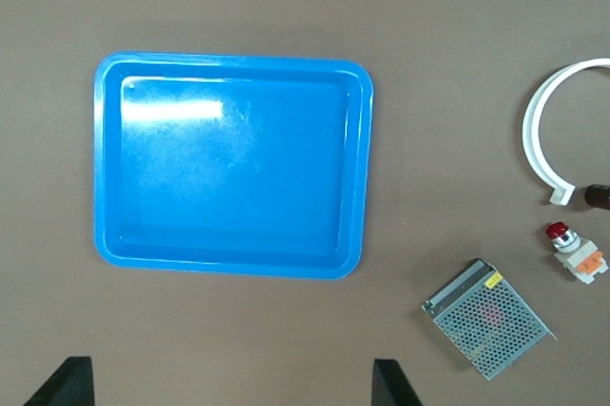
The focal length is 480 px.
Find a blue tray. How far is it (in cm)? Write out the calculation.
Pixel: (232, 157)
Endpoints: (94, 157), (366, 171)
Apparent size = sqrt((366 - 94)**2 + (171 - 157)**2) = 272 px
True size ~ 33.2 cm
Depth = focal length * true size / apparent size = 480 * 33.2 / 272 = 58.6 cm
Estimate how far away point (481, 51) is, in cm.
57.4
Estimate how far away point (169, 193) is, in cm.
61.0
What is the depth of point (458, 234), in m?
0.61
